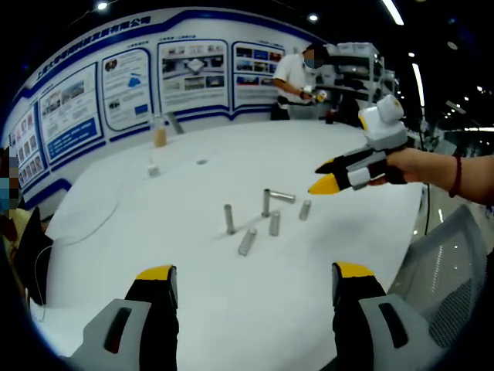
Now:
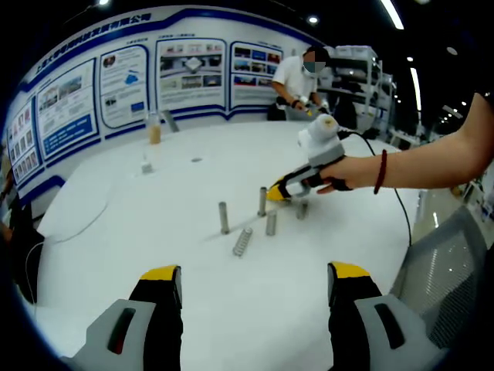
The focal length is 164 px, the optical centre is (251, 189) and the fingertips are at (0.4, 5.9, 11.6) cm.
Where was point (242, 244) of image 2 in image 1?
[247, 244]
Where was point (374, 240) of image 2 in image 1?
[378, 239]
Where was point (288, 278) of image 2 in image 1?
[291, 277]
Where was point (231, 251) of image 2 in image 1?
[236, 251]
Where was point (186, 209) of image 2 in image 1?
[192, 211]
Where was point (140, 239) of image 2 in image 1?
[147, 241]
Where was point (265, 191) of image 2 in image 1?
[268, 192]
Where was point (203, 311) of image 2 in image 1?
[206, 310]
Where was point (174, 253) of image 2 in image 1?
[179, 253]
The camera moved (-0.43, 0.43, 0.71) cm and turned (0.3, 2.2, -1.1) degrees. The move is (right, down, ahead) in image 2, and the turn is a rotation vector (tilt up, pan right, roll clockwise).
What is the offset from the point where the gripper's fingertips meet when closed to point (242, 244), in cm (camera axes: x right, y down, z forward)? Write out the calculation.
Same point in image 1: (247, 244)
Lens distortion: small
Corrected for the turn = (247, 244) rotated by (-0.3, -2.2, 1.1) degrees = (240, 245)
Disparity in x = 240 − 242 = -2 px, too small to triangulate
Depth ≈ 24.0 cm
Right of the camera ≈ -1.4 cm
Down from the camera ≈ 8.4 cm
Offset = (right, down, depth) − fingertips = (-1.4, 8.4, 24.0) − (0.4, 5.9, 11.6) = (-1.8, 2.5, 12.4) cm
Would the fingertips close on that exact spot? no
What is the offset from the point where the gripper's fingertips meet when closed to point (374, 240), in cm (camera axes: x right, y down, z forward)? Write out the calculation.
Same point in image 1: (378, 239)
Lens distortion: too large to triangulate
Depth ≈ 23.6 cm
Right of the camera ≈ 23.5 cm
Down from the camera ≈ 9.7 cm
Offset = (right, down, depth) − fingertips = (23.5, 9.7, 23.6) − (0.4, 5.9, 11.6) = (23.1, 3.8, 12.0) cm
Would the fingertips close on that exact spot? no
